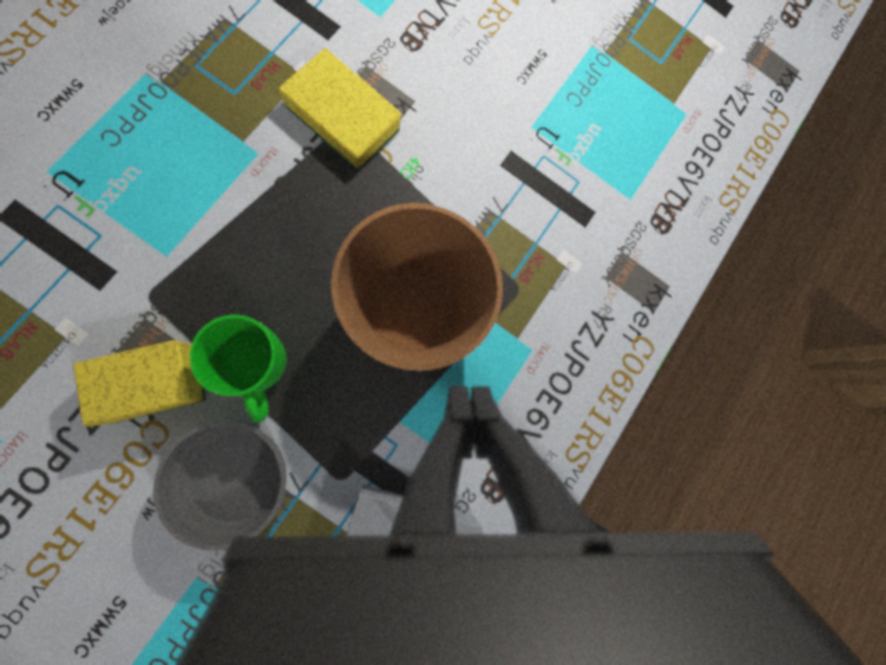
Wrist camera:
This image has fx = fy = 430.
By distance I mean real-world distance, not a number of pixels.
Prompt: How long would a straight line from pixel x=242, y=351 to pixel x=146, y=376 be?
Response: 0.085 m

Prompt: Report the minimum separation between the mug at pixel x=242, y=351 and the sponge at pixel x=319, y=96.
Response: 0.204 m

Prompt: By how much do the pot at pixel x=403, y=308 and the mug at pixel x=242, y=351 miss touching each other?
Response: 0.068 m

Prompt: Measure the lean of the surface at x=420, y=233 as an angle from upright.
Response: 12°

